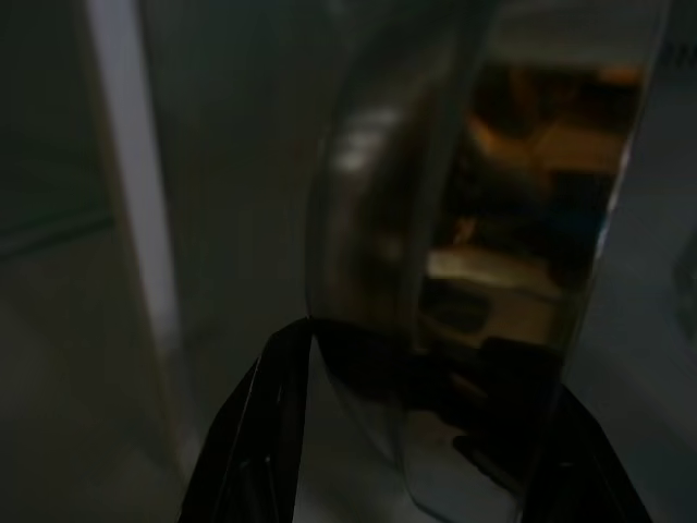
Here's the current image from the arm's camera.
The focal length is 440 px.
### The point at (253,388): less than 0.16 m from camera?
yes

### Are the camera and the point at (327,295) separated by more than 0.06 m?
yes

### how far the point at (327,295) from the point at (253,388)
A rough figure will do. Tell me briefly.
I'd say 0.02 m.

